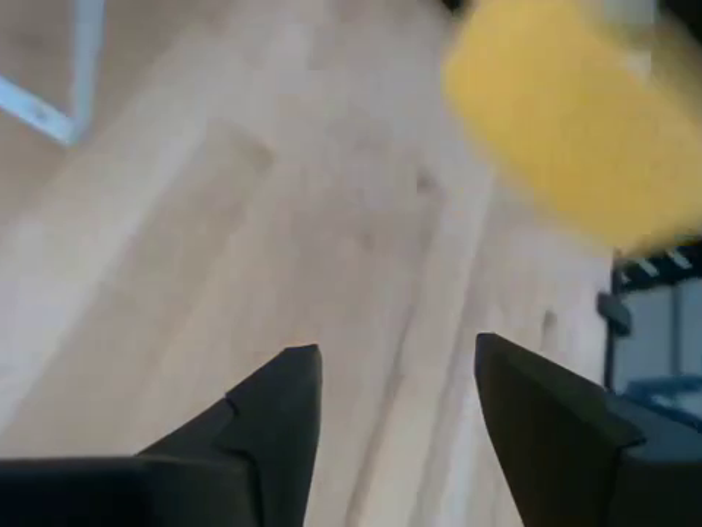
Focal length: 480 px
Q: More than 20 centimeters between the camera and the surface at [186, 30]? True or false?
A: true
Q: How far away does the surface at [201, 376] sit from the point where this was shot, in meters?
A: 0.263 meters
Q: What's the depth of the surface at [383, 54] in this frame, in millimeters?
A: 421 millimeters
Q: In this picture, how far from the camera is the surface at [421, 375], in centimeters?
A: 34.3 centimeters
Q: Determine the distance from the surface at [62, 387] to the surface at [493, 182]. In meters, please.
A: 0.383 meters
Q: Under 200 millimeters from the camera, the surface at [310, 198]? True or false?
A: false
